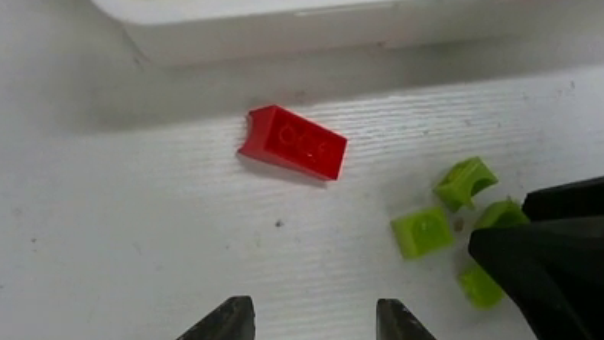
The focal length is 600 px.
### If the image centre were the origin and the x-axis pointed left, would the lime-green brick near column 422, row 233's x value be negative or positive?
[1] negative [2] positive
[1] negative

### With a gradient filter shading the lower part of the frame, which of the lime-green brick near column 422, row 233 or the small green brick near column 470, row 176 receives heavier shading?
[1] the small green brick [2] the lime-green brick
[2] the lime-green brick

